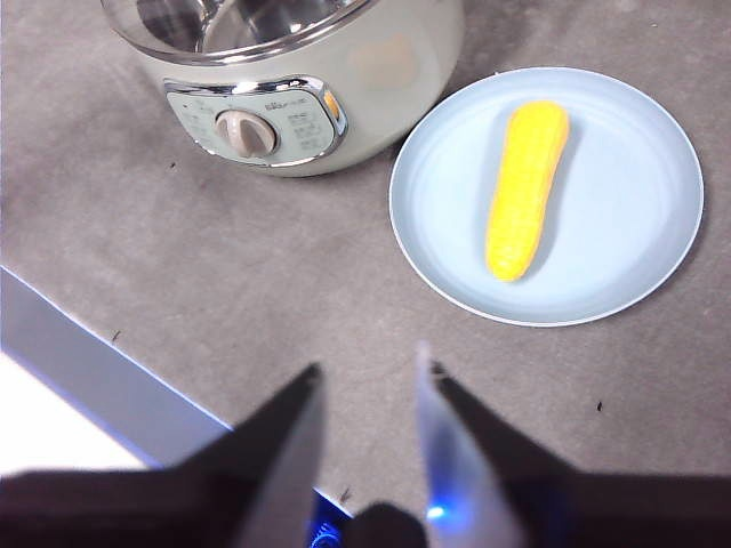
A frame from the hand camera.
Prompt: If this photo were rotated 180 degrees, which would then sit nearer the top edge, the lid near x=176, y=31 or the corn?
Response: The corn.

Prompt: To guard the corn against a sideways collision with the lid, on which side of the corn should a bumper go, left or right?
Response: Left.

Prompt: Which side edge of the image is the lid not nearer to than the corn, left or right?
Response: Right.

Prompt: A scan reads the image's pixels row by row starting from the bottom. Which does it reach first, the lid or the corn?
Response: The corn.

